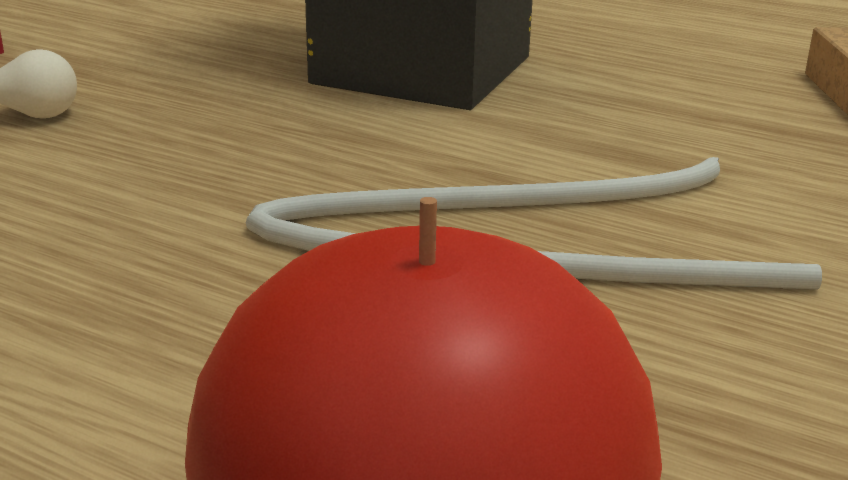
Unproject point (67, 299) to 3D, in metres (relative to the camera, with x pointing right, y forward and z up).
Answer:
(-0.094, 0.288, -0.016)

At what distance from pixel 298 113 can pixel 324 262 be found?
9.84 inches

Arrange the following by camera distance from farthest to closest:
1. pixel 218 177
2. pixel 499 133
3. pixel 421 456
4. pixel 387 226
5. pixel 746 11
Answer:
pixel 746 11 > pixel 499 133 > pixel 218 177 > pixel 387 226 > pixel 421 456

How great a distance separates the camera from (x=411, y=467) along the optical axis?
5.59 inches

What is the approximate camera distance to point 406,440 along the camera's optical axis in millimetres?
143

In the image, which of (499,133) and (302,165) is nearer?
(302,165)

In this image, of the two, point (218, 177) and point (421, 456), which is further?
point (218, 177)

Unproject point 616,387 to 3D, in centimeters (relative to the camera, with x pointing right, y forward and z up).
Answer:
(2.8, 15.8, -2.1)

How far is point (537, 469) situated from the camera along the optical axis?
5.72 inches

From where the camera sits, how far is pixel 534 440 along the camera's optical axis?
5.74 inches

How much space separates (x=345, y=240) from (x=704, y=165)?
21.0 cm

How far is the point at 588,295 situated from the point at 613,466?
2.9cm

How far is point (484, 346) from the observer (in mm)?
150

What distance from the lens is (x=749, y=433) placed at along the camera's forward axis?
9.54 inches

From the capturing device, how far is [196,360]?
264 mm

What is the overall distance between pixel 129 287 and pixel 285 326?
0.149 metres

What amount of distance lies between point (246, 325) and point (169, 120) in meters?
0.252

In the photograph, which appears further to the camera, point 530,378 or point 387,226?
point 387,226

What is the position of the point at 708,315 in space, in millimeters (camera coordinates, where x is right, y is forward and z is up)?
(75, 286, -20)

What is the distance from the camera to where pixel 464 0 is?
1.299 feet

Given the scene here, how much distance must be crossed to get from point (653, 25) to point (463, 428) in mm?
409

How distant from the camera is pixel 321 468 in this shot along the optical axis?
14.5cm

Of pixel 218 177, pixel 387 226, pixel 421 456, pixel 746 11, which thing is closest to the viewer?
pixel 421 456
